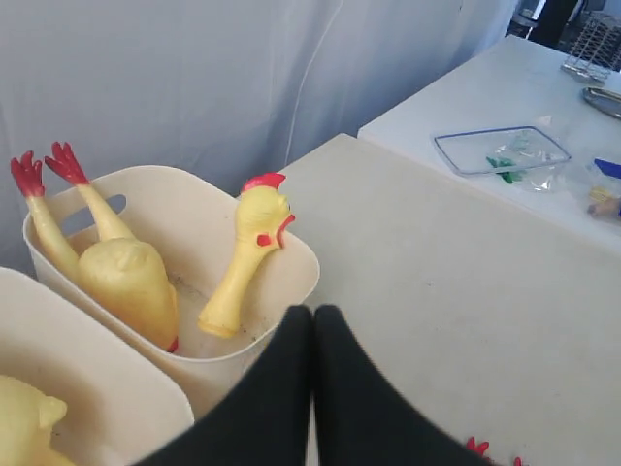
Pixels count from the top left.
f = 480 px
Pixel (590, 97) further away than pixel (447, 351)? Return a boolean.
True

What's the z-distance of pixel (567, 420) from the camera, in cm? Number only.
53.2

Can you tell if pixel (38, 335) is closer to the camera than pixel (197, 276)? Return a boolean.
True

